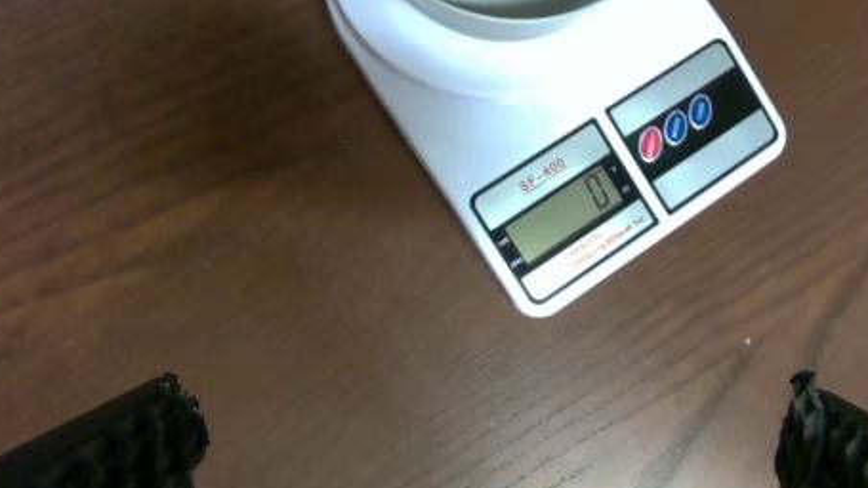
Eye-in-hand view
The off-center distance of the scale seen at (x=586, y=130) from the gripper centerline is 4 centimetres to the right.
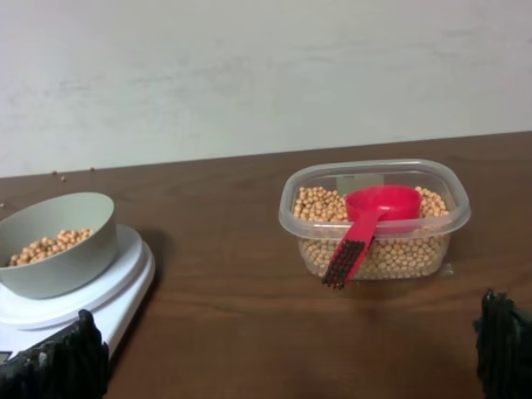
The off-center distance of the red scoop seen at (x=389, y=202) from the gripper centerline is 10 centimetres to the right.
